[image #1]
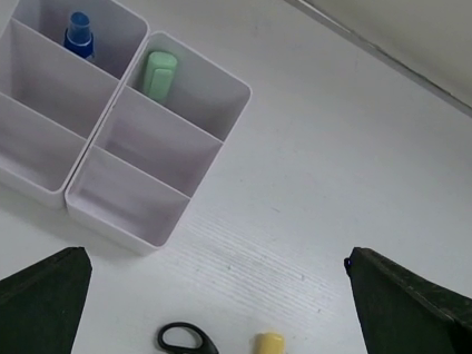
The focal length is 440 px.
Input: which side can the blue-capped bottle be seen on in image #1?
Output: left
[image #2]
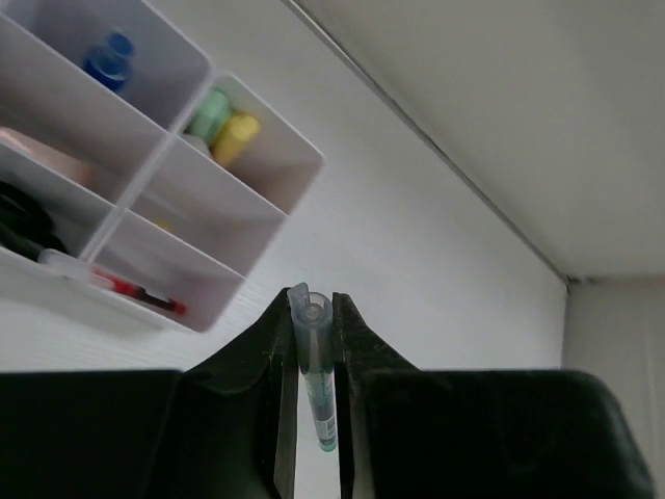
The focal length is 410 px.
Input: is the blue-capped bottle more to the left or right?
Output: left
